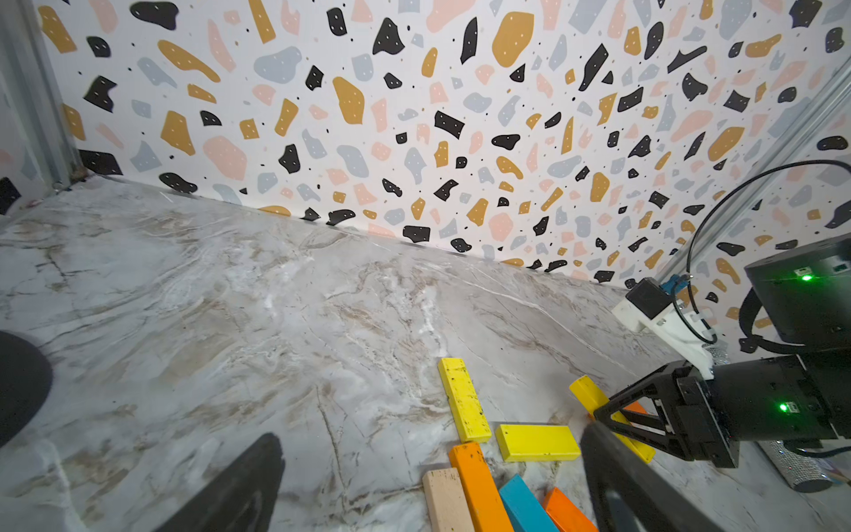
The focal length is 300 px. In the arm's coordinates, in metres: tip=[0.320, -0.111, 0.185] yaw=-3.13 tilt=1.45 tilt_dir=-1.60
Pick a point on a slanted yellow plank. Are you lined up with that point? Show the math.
Slanted yellow plank: at (589, 394)
Spot straight below the gripper: below the image
Gap right in the image: about 0.247 m
Gap up in the image: about 0.162 m
Image right, in the arm's axes = (cos(yaw), sin(yaw)) = (cos(-3.13), sin(-3.13)) = (-1.000, -0.012)
Image up, in the arm's axes = (-sin(yaw), cos(yaw)) = (0.012, -1.000)
Move = gap right * image right + gap up * image up = 0.247 * (-1.000, -0.012) + 0.162 * (0.012, -1.000) = (-0.245, -0.165) m
Goal = tip + move = (0.320, -0.111) + (-0.245, -0.165) = (0.075, -0.276) m
Length of the move = sqrt((-0.245)^2 + (-0.165)^2) = 0.295 m
Lined up (within 0.02 m)? 0.295 >= 0.02, so no
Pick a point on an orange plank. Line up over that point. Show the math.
Orange plank: at (489, 514)
Spot straight below the gripper: below the image
Gap right in the image: about 0.114 m
Gap up in the image: about 0.050 m
Image right, in the arm's axes = (cos(yaw), sin(yaw)) = (cos(-3.13), sin(-3.13)) = (-1.000, -0.012)
Image up, in the arm's axes = (-sin(yaw), cos(yaw)) = (0.012, -1.000)
Move = gap right * image right + gap up * image up = 0.114 * (-1.000, -0.012) + 0.050 * (0.012, -1.000) = (-0.113, -0.051) m
Goal = tip + move = (0.320, -0.111) + (-0.113, -0.051) = (0.207, -0.162) m
Length of the move = sqrt((-0.113)^2 + (-0.051)^2) = 0.124 m
Lined up to begin with (within 0.02 m)? 0.124 >= 0.02, so no
